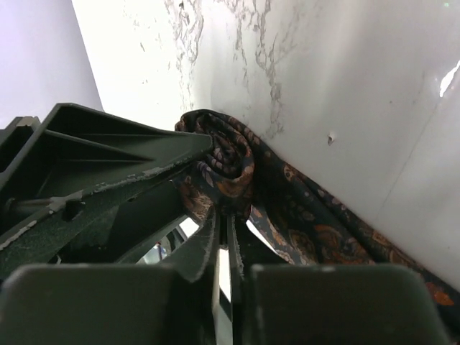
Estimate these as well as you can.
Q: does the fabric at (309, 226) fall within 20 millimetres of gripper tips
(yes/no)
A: No
